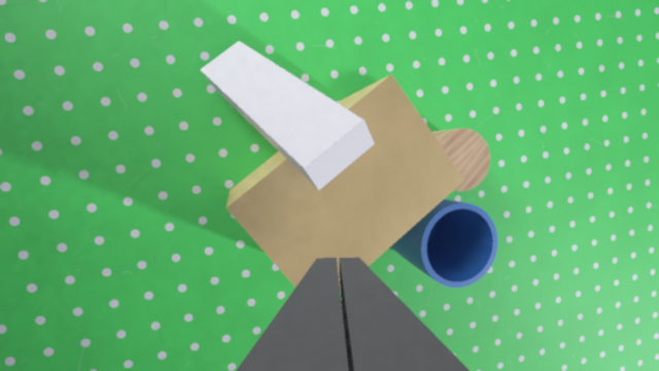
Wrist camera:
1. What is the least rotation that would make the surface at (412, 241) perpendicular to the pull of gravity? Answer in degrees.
89°.
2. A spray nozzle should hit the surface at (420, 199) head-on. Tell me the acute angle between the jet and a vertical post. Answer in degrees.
0°.
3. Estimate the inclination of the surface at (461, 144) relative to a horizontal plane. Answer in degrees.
0°.
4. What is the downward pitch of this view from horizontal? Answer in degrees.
76°.
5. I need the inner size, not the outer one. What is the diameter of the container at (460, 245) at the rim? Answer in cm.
5.9 cm.
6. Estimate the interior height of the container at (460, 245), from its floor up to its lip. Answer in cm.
8.4 cm.
